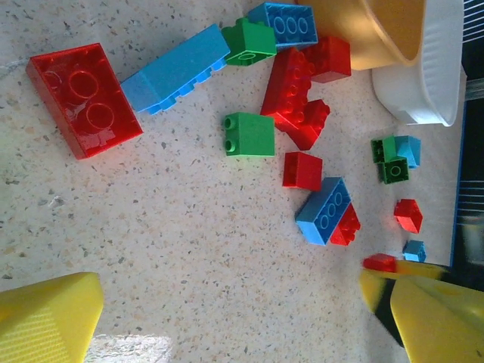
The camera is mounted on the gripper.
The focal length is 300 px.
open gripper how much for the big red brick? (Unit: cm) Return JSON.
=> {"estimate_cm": 3.6}
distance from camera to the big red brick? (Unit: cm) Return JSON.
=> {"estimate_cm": 13.8}
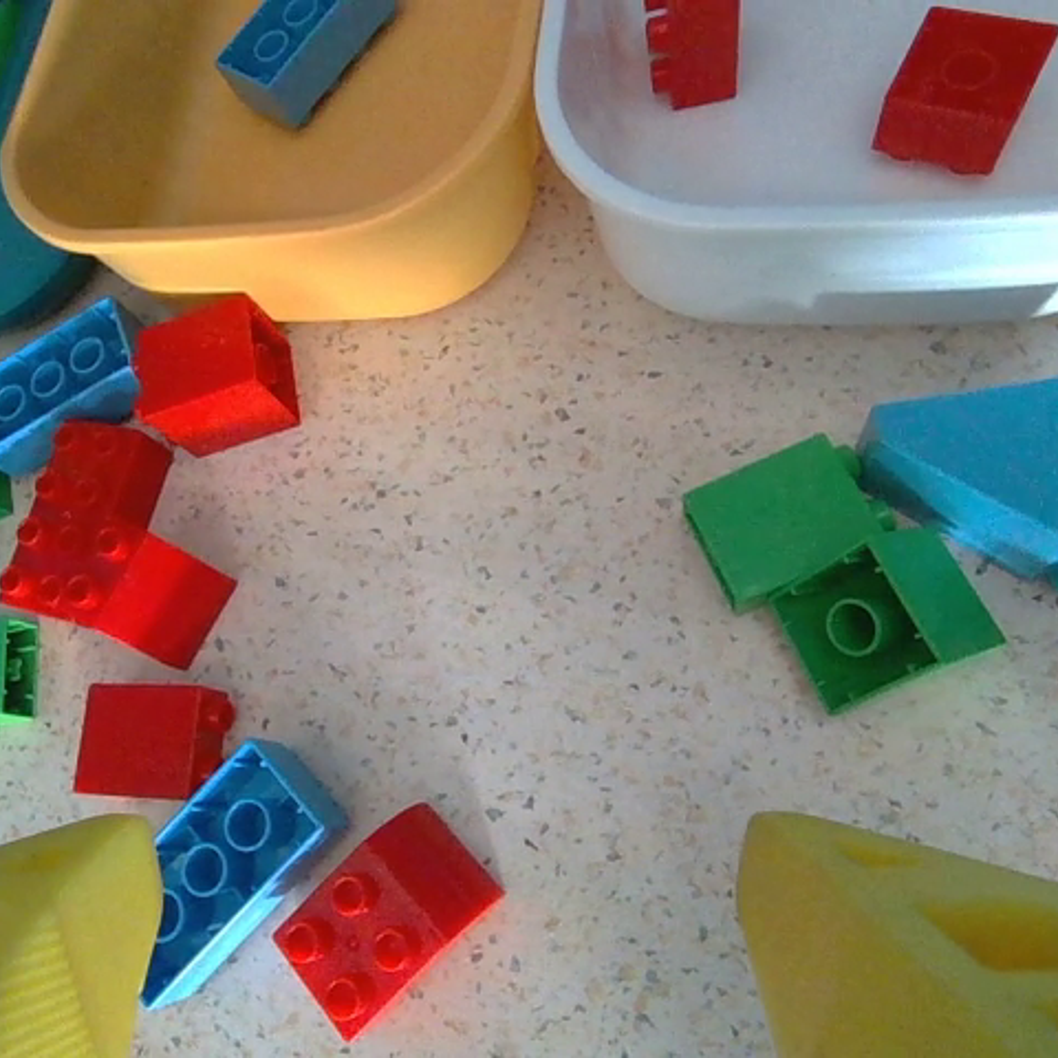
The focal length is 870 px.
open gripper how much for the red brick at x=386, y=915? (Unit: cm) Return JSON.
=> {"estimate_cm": 3.1}
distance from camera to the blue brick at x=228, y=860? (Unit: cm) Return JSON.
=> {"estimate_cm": 21.8}
